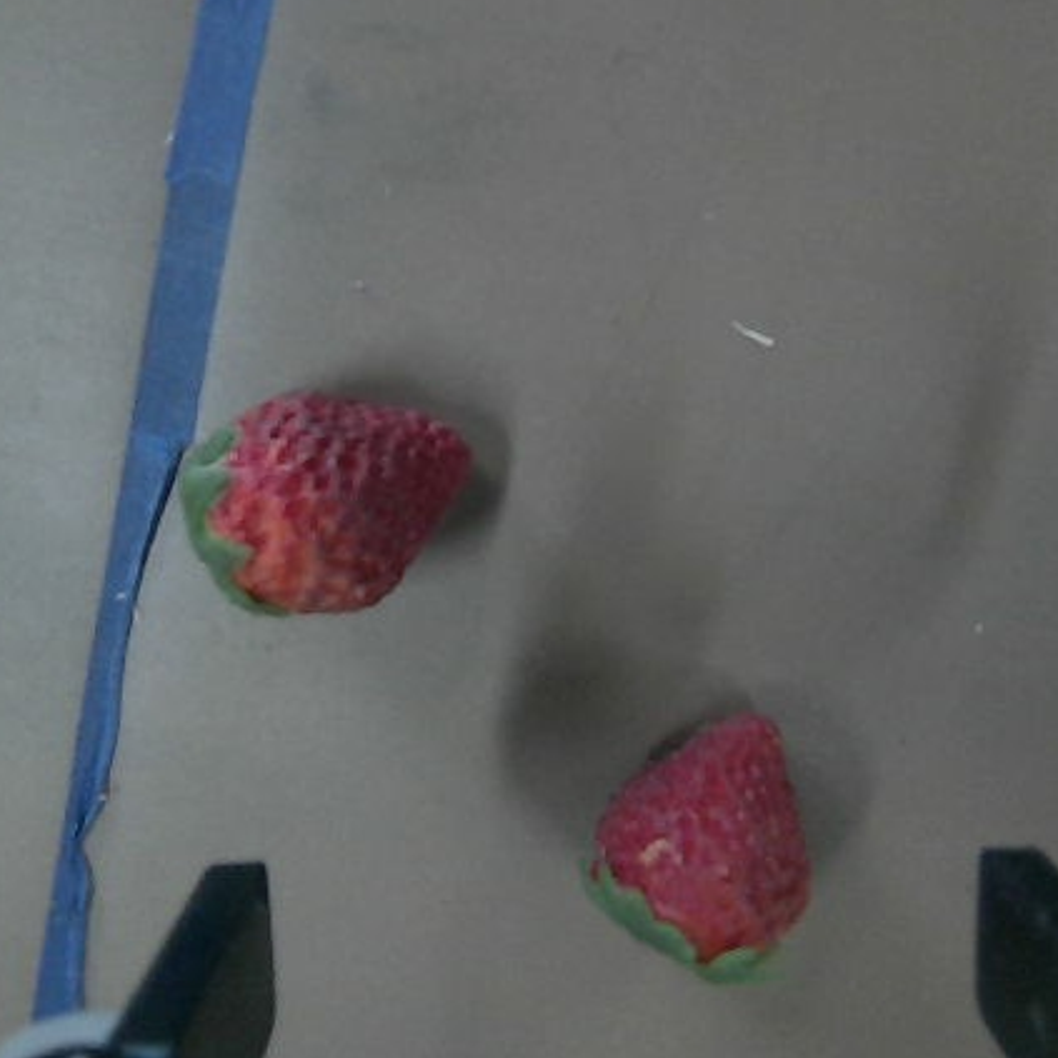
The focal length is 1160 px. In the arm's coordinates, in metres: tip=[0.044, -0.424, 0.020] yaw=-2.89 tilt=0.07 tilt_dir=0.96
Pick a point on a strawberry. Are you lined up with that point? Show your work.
Strawberry: at (316, 496)
Spot straight below the gripper: (617, 877)
Error right in the picture ≈ -0.038 m
Error up in the picture ≈ 0.055 m
Picture right, in the arm's axes = (cos(yaw), sin(yaw)) = (cos(-2.89), sin(-2.89)) = (-0.969, -0.249)
Picture up, in the arm's axes = (-sin(yaw), cos(yaw)) = (0.249, -0.969)
Move = error right × picture right + error up × picture up = -0.038 × (-0.969, -0.249) + 0.055 × (0.249, -0.969) = (0.051, -0.044) m
Goal = tip + move = (0.044, -0.424) + (0.051, -0.044) = (0.095, -0.468) m
Length of the move = √(0.051² + (-0.044)²) = 0.067 m
Lined up (within 0.02 m)? 0.067 ≥ 0.02, so no
